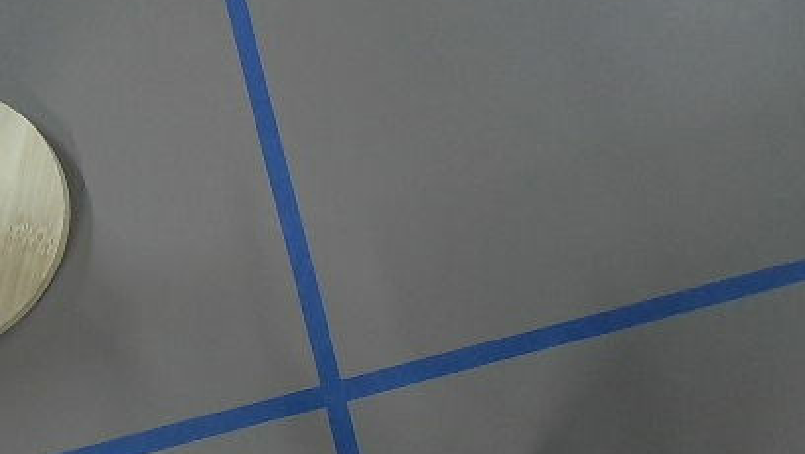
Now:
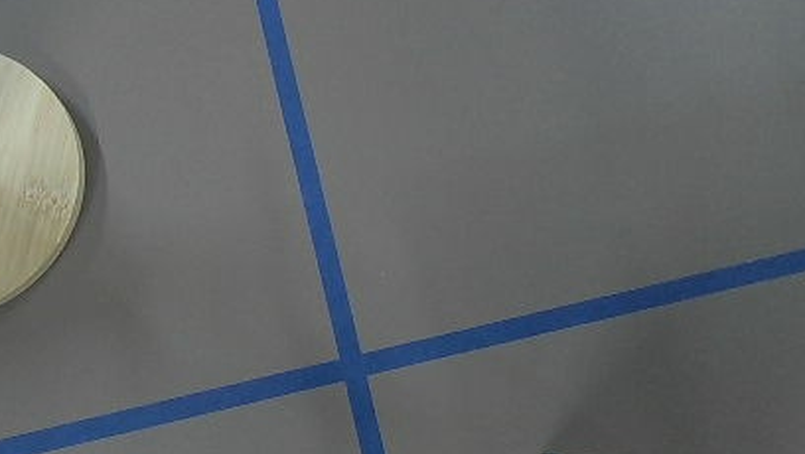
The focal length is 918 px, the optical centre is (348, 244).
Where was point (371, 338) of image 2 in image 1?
[352, 364]
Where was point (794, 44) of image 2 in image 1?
[757, 69]
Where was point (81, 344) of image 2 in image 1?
[69, 376]
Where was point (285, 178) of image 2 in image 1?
[264, 210]
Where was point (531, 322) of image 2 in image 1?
[506, 345]
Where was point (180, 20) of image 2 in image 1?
[160, 59]
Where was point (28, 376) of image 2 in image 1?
[17, 408]
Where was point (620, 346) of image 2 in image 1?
[593, 367]
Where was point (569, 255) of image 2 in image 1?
[542, 279]
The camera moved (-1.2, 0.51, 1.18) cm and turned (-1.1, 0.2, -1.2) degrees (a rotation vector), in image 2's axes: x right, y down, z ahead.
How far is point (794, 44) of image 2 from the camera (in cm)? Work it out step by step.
In image 1: (757, 69)
Lens distortion: small
Corrected for the turn = (757, 69) rotated by (1.1, -0.2, 1.2) degrees = (758, 60)
Parallax in x = 758 - 794 = -36 px
Pixels from centre = 758 - 348 = 410 px
Depth = (focal length × move right - pixels from centre × move ahead) / parallax = (918 × (-1.2) - 410 × 1.18) / (-36) = (-1101.6 - 483.8) / (-36) = -1585.4 / (-36) = 44.0 cm
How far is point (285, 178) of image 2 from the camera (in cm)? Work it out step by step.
In image 1: (264, 210)
Lens distortion: small
Corrected for the turn = (264, 210) rotated by (1.1, -0.2, 1.2) degrees = (262, 191)
Parallax in x = 262 - 285 = -23 px
Pixels from centre = 262 - 348 = -86 px
Depth = (focal length × move right - pixels from centre × move ahead) / parallax = (918 × (-1.2) - (-86) × 1.18) / (-23) = (-1101.6 - (-101.48)) / (-23) = -1000.12 / (-23) = 43.5 cm
